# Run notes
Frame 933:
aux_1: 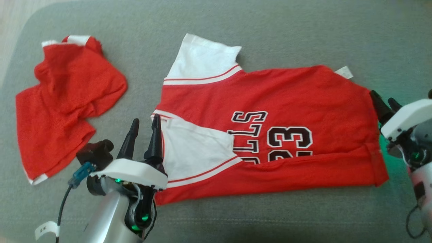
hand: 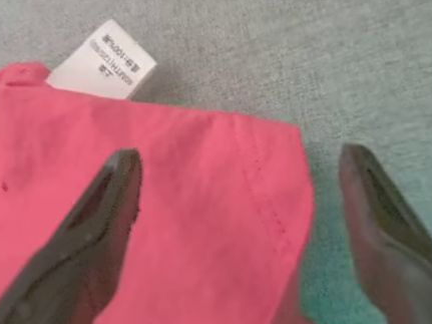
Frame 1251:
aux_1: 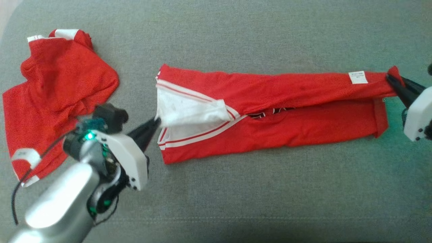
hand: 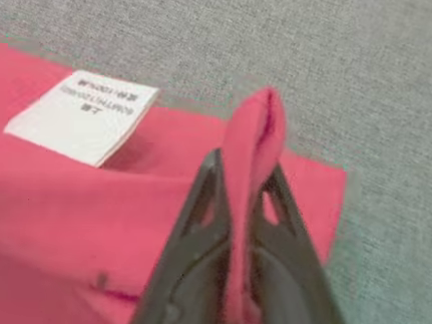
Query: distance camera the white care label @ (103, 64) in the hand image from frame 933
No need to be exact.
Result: I'd say 6 inches.
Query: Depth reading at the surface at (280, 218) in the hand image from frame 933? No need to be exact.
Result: 5 inches.
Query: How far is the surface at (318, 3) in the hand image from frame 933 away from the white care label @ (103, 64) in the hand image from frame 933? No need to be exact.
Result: Best guess: 3 inches.
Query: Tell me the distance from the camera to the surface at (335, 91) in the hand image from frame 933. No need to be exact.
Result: I'd estimate 6 inches.
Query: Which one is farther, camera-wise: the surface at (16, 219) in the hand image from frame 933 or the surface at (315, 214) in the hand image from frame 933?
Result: The surface at (16, 219) in the hand image from frame 933 is further away.
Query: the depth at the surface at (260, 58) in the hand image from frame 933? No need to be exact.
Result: Its depth is about 6 inches.
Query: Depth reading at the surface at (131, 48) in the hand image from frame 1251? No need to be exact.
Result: The depth is 8 inches.
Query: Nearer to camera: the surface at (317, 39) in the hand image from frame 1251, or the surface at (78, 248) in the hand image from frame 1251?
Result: The closer one is the surface at (78, 248) in the hand image from frame 1251.
